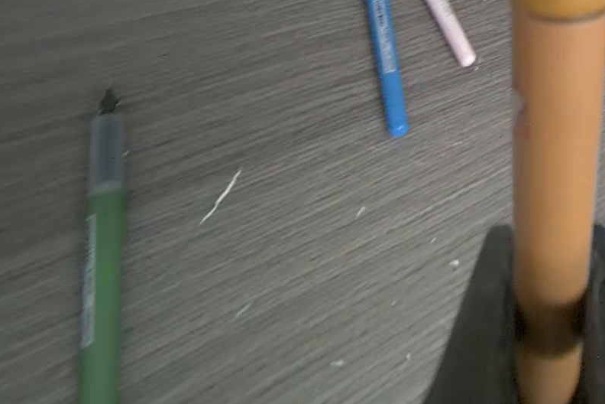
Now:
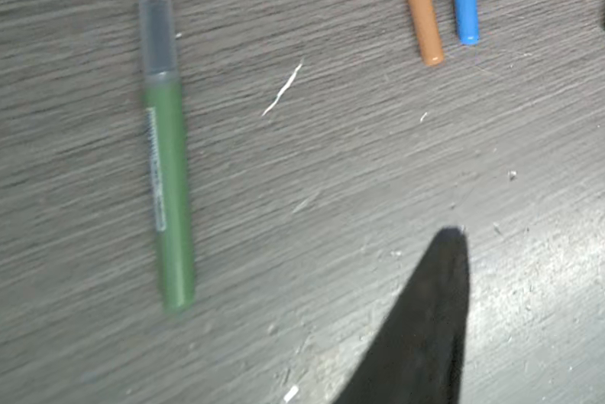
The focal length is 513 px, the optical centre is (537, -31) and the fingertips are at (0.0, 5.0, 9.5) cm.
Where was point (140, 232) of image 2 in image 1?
[64, 359]
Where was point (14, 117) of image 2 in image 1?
out of view
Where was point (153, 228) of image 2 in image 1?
[78, 351]
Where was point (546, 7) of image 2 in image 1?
[470, 99]
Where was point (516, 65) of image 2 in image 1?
[447, 154]
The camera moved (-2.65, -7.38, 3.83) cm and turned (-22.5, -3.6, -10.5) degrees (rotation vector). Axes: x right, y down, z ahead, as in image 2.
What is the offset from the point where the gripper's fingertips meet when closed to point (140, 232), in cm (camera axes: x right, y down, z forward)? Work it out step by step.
Same point in image 1: (64, 359)
Lens distortion: small
Corrected for the turn = (64, 359) rotated by (22.5, 3.6, 10.5) degrees = (150, 27)
Shift in y = 27 − 232 = -205 px
Pixels from centre = 27 − (-31) = 58 px
Depth = (focal length × move down − pixels from centre × move ahead) ÷ shift = (513 × (-7.38) − 58 × 3.83) ÷ (-205) = (-3785.94 − 222.14) ÷ (-205) = -4008.08 ÷ (-205) = 19.6 cm
Right of the camera ≈ -15.3 cm
Down from the camera ≈ 9.4 cm
Offset = (right, down, depth) − fingertips = (-15.3, 9.4, 19.6) − (0.0, 5.0, 9.5) = (-15.3, 4.4, 10.1) cm
Would closing now pinch that exact spot? no
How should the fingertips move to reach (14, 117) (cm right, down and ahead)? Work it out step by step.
Same point in image 1: out of view, so can't triangulate
Depth ≈ 18.0 cm
Right of the camera ≈ -18.5 cm
Down from the camera ≈ 4.9 cm
Offset = (right, down, depth) − fingertips = (-18.5, 4.9, 18.0) − (0.0, 5.0, 9.5) = (-18.5, -0.1, 8.5) cm
Would closing now pinch that exact spot? no
